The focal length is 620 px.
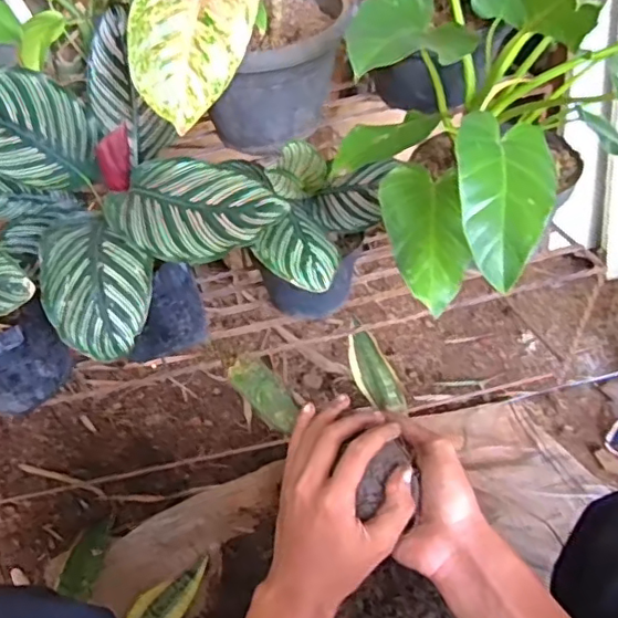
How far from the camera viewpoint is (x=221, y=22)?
638 mm

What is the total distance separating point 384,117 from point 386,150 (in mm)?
208

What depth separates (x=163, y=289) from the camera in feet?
2.75

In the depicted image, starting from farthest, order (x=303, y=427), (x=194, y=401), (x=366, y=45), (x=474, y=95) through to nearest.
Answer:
1. (x=194, y=401)
2. (x=474, y=95)
3. (x=366, y=45)
4. (x=303, y=427)

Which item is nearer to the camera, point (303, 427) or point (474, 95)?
point (303, 427)

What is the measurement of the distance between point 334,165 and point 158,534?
2.029ft

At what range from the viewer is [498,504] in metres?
1.04

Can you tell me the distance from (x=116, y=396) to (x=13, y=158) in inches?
25.25

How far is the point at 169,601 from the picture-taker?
892 mm

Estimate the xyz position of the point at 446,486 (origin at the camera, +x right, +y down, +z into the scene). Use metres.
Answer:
(0.091, 0.127, 0.479)

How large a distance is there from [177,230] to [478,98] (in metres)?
0.48

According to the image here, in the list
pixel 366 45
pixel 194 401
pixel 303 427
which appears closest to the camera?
pixel 303 427

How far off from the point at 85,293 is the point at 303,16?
1.833 ft

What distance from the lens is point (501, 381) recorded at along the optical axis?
50.14 inches

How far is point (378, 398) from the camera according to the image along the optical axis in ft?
3.58

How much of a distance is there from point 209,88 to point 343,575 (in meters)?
0.48

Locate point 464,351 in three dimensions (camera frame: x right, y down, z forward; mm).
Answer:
(294, 83, 1356)

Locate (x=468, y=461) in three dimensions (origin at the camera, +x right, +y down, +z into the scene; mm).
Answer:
(248, 253, 1120)

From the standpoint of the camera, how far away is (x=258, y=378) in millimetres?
552

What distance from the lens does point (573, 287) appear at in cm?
146.5

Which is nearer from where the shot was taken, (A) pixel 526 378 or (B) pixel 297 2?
(B) pixel 297 2

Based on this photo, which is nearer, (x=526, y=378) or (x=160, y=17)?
(x=160, y=17)

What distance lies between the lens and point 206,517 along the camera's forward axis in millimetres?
1002
